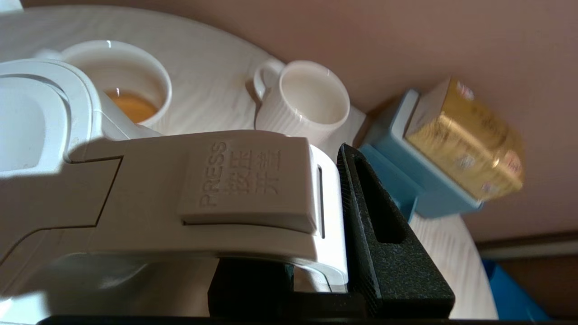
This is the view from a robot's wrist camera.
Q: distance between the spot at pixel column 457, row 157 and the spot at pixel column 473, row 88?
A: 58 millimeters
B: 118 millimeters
B
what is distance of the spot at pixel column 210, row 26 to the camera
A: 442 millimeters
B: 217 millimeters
A
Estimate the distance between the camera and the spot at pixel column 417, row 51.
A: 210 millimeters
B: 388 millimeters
B
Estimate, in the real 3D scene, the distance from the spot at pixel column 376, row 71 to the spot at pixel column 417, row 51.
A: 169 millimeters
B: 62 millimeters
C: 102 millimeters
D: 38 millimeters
B
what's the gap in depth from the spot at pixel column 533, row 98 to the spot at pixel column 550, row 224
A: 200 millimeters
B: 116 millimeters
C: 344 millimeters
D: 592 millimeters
A
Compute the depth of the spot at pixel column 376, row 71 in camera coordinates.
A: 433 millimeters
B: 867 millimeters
A
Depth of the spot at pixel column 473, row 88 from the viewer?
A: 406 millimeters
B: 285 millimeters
A
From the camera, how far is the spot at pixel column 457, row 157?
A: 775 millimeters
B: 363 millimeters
B
